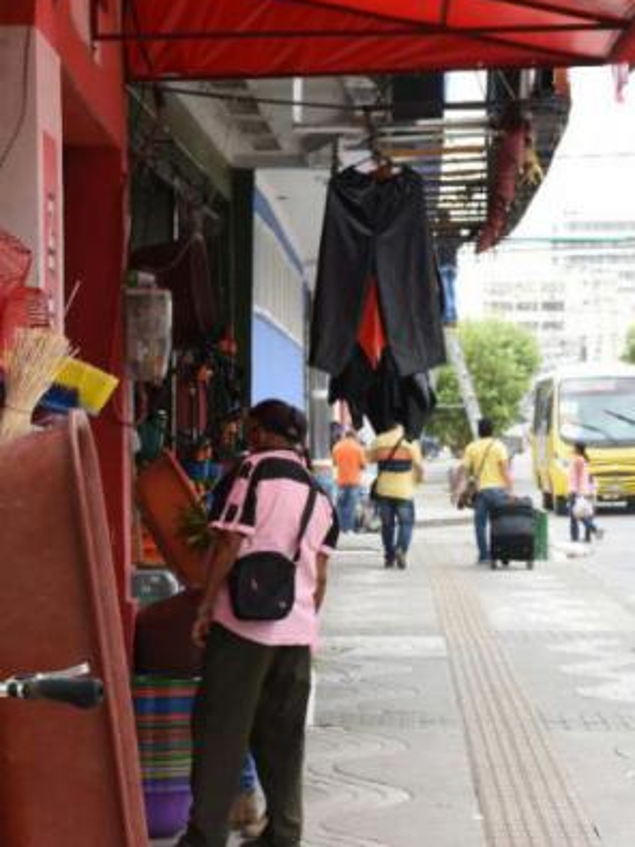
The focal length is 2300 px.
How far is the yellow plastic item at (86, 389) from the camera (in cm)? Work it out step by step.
Edges: (57, 369), (110, 399)
Real size ~ 20.0 cm
Apparent size = sqrt((110 - 57)**2 + (399 - 369)**2) = 61 px
Depth = focal length * real size / apparent size = 2300 * 20.0 / 61 = 754.1 cm
